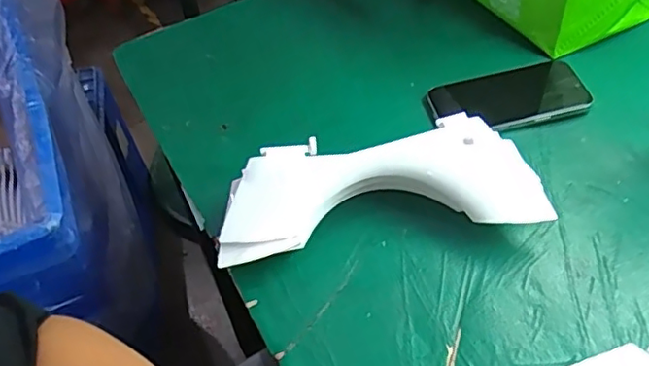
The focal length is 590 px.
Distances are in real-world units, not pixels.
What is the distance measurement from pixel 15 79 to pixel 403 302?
52.3 centimetres

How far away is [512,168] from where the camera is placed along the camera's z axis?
0.476 meters

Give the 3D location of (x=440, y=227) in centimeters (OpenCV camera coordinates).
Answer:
(9.9, 3.8, 50.3)

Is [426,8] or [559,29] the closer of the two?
[559,29]

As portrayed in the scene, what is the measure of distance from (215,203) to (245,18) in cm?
24.8

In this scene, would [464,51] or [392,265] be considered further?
[464,51]

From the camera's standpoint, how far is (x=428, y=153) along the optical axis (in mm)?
480

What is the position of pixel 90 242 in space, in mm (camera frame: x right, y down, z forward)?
(-249, 64, 629)

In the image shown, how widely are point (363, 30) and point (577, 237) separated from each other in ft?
1.018

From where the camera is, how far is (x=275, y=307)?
0.467 metres

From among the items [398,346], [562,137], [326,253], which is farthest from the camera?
[562,137]

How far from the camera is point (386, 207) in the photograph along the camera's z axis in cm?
52.0

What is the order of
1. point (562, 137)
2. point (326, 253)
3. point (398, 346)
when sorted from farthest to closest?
point (562, 137) > point (326, 253) > point (398, 346)

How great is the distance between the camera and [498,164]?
47.7cm

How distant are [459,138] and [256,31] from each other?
28.1 cm

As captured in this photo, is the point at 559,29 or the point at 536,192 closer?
the point at 536,192

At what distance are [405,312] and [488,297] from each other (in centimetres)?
6.6

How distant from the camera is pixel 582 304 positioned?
0.451m

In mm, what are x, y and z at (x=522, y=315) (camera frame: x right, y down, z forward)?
(151, 101, 449)

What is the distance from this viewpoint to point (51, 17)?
2.640ft

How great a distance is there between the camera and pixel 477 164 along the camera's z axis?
0.478 m

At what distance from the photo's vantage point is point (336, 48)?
0.632 m

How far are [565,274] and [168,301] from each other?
3.627ft
